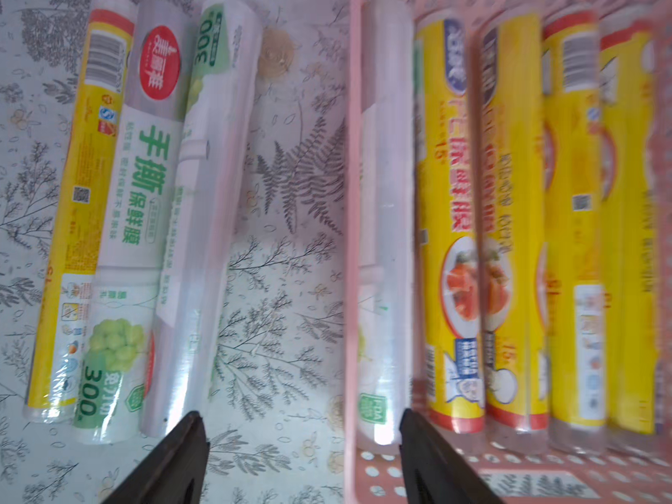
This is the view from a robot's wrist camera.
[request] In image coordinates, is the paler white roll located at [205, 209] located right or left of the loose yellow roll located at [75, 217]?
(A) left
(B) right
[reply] B
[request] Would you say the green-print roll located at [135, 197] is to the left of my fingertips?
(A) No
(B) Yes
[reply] B
